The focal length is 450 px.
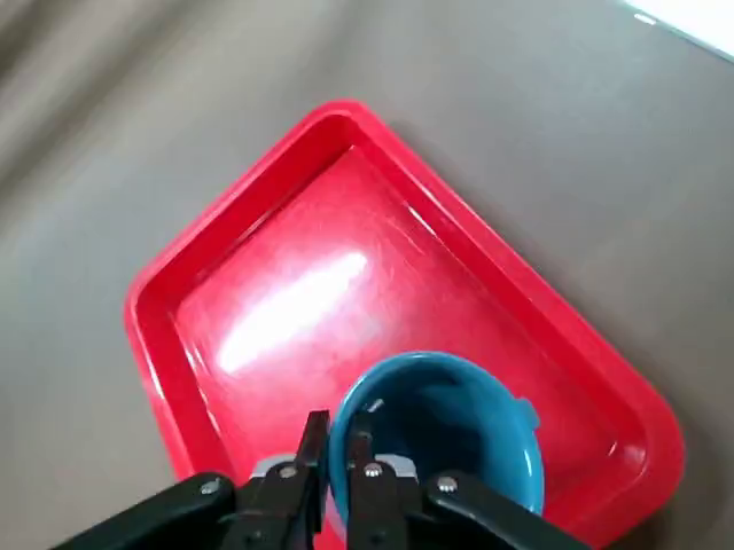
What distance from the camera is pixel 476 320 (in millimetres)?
279

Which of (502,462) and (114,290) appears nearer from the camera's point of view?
(502,462)

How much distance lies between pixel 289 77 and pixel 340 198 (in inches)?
6.11

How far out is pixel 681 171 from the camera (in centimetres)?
25.9

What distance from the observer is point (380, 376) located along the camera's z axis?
0.160 metres

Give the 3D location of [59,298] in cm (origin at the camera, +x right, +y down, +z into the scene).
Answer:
(-32.2, 2.2, 45.8)

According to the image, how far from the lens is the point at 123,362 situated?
393mm

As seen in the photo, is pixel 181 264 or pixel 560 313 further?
pixel 181 264

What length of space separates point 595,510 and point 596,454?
0.118ft

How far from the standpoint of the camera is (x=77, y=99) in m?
0.572

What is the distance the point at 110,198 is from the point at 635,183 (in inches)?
19.23

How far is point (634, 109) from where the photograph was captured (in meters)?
0.281

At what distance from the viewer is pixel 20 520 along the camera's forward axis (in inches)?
15.09

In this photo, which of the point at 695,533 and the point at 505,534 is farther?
the point at 695,533

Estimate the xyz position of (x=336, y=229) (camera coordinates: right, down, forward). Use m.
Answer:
(-0.025, -0.037, 0.344)

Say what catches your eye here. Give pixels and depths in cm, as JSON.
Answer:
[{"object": "cup", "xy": [442, 426], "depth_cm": 18.4}]

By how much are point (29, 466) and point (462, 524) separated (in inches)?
18.24

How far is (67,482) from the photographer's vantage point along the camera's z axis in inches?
14.79
